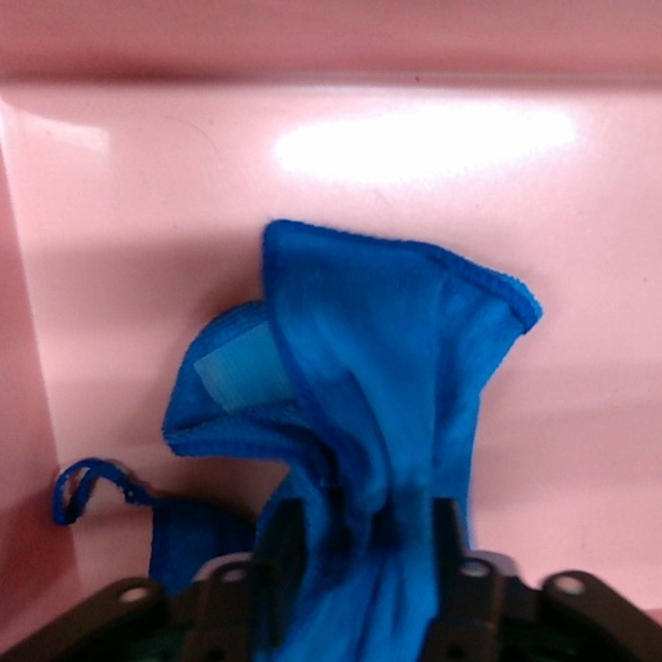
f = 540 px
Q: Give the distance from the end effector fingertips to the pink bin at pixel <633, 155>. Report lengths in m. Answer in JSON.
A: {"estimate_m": 0.154}
